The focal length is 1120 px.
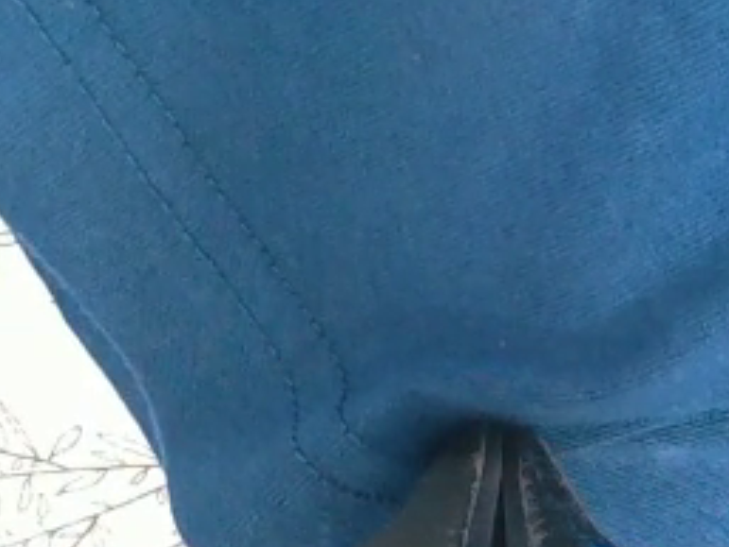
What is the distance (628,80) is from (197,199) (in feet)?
0.162

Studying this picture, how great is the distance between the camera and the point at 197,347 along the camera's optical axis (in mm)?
134

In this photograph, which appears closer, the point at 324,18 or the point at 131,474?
the point at 324,18

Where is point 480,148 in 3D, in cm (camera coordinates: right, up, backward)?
(1.3, 1.4, -12.7)

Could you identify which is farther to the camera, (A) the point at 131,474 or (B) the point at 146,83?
(A) the point at 131,474

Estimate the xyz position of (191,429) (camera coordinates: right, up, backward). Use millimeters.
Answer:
(-21, -19, -137)

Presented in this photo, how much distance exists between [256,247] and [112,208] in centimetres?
1.7

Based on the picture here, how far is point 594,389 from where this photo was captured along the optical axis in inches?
5.41

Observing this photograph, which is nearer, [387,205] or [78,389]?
[387,205]

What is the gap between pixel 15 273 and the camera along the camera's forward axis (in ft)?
0.485

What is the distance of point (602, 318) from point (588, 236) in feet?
0.036

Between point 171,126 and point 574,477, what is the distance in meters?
0.070

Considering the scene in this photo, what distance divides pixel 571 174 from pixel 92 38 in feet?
0.175

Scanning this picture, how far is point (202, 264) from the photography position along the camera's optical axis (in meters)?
0.130

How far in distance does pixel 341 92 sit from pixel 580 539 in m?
0.056

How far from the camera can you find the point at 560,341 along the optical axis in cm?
13.5

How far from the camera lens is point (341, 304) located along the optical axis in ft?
0.441

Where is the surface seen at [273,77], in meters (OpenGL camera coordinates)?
(-0.010, 0.021, -0.125)

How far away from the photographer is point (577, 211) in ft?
0.418

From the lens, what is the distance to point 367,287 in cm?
13.3

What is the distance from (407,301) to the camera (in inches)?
5.25
